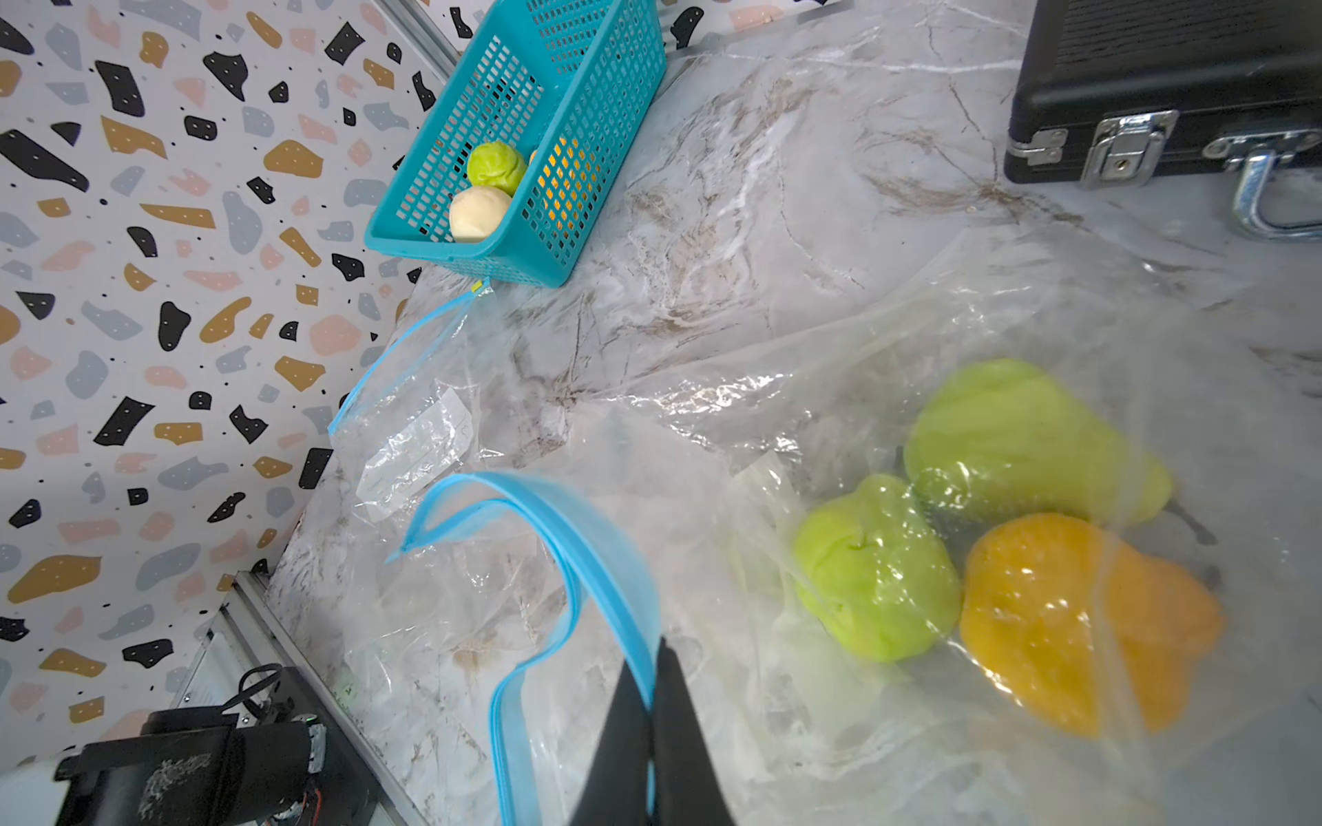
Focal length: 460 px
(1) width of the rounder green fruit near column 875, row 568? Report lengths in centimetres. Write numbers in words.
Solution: Seven centimetres
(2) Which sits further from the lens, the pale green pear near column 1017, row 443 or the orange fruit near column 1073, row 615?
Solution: The pale green pear
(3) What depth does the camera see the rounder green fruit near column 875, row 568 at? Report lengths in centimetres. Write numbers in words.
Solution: Twenty-two centimetres
